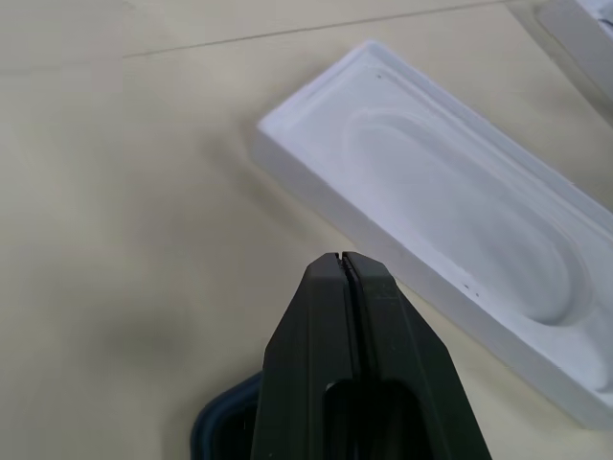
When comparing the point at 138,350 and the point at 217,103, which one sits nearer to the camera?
the point at 138,350

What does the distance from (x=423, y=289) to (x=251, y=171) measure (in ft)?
0.265

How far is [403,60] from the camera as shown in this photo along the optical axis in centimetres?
19.3

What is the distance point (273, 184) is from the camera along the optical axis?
0.149 m

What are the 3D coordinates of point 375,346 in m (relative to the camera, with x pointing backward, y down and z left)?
(-0.061, 0.019, -0.011)

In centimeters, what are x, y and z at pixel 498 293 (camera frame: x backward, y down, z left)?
(-15.5, 2.6, -7.9)

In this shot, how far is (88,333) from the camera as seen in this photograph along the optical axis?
0.107 meters

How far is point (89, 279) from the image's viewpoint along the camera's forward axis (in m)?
0.113

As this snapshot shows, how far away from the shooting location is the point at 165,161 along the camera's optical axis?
0.457 ft

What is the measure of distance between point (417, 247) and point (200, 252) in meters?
0.079

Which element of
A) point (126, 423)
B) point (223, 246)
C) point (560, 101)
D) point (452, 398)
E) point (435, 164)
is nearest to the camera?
point (452, 398)

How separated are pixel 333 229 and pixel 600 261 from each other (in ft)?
0.442

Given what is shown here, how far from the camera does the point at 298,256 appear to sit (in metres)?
0.139

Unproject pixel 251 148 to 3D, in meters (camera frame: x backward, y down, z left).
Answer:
(-0.152, -0.034, 0.022)

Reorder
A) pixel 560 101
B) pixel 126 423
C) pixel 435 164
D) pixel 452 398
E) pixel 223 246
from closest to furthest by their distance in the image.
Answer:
pixel 452 398 → pixel 126 423 → pixel 223 246 → pixel 435 164 → pixel 560 101

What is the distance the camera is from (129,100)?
0.481ft

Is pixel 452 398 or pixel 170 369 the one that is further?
pixel 170 369

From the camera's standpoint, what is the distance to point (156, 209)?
0.427 feet

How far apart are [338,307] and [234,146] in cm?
10.0

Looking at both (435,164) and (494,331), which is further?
(435,164)

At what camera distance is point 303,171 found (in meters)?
0.144

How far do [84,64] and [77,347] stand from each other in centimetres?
11.0

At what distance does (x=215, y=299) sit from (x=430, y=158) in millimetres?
120
